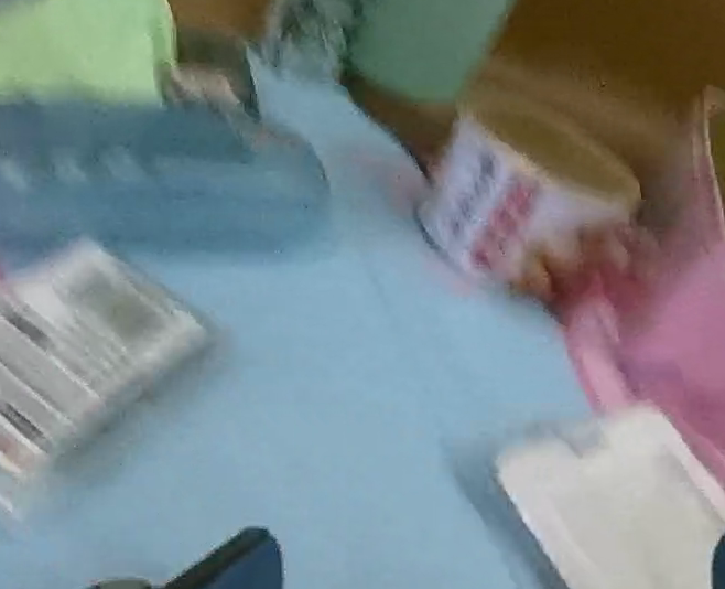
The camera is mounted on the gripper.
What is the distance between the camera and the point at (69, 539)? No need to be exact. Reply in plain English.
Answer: Roughly 17 centimeters from the viewpoint.
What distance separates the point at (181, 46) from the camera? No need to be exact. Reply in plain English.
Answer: The camera is 38 centimeters from the point at (181, 46).
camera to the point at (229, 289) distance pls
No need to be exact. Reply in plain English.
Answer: Around 26 centimeters.
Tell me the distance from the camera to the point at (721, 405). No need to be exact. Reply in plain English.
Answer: Estimated at 29 centimeters.
